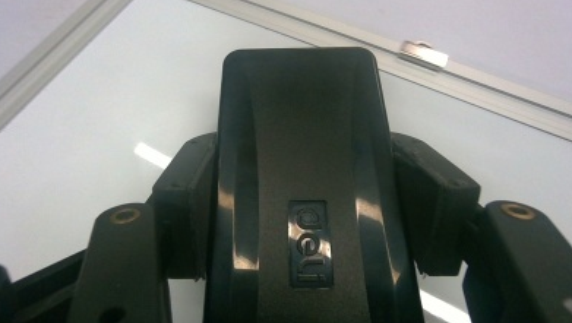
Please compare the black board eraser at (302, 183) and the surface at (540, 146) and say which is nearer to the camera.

The black board eraser at (302, 183)

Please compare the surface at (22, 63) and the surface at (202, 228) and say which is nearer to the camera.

The surface at (202, 228)

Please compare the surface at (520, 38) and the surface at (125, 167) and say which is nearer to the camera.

The surface at (125, 167)

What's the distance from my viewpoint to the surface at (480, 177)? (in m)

Roughly 0.121 meters

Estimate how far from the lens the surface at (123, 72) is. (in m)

Roughly 0.136 meters

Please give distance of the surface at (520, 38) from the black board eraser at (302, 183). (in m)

Roughly 0.154 meters

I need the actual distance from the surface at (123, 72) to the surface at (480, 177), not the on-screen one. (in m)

Roughly 0.152 meters

